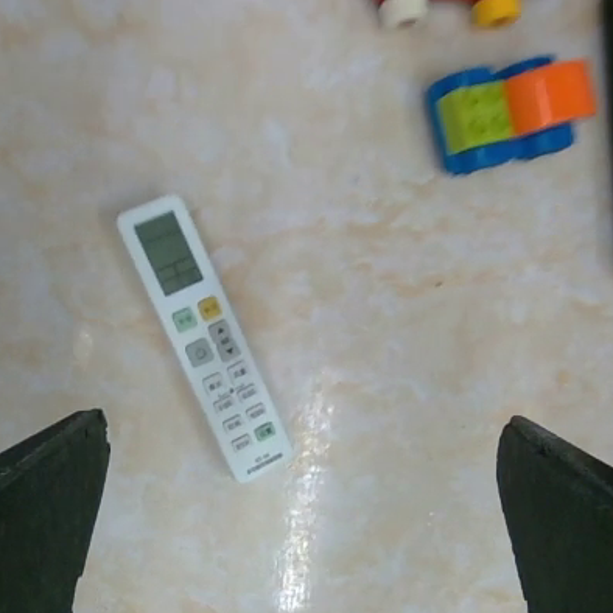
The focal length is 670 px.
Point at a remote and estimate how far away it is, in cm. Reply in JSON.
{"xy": [159, 231], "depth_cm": 33.1}
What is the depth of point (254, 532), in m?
0.368
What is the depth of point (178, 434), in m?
0.354
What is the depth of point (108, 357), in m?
0.341
